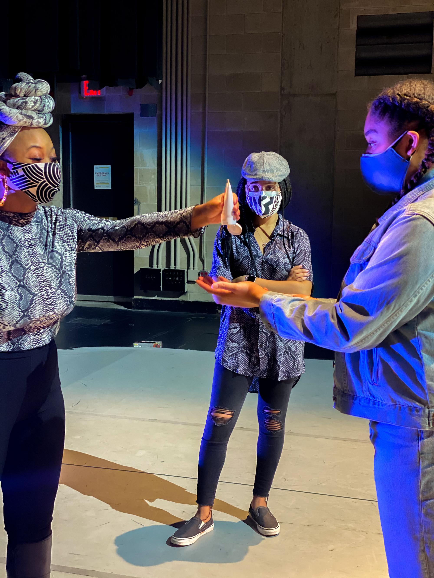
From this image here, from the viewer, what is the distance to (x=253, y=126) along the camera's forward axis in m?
7.13

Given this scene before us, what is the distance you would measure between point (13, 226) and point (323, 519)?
174 centimetres

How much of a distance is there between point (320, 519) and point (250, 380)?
69 centimetres

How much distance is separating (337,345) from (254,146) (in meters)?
6.29

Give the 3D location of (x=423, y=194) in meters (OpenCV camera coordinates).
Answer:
(0.45, -0.20, 1.18)

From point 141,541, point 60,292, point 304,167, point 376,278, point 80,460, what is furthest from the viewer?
point 304,167

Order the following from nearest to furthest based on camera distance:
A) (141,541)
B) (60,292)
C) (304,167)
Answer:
(60,292), (141,541), (304,167)

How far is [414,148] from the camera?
121 centimetres

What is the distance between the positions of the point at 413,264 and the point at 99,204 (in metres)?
7.27

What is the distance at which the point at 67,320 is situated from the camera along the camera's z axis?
22.7ft

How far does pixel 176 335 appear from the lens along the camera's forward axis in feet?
20.1

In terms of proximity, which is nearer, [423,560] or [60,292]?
[423,560]

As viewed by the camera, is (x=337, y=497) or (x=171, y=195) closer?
(x=337, y=497)

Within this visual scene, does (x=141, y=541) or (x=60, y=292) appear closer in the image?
(x=60, y=292)

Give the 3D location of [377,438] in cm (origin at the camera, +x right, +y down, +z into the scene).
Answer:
(37, 35, 126)

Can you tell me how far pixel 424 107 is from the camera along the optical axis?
1180 mm

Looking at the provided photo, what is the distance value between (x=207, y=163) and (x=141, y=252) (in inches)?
60.8

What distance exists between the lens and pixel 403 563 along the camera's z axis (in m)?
1.21

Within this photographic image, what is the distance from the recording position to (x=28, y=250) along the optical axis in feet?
5.08

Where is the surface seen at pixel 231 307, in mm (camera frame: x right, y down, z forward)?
(61, 76, 2242)

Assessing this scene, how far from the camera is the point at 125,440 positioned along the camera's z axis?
3125mm

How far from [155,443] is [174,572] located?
111 cm

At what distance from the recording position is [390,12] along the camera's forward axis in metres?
6.60
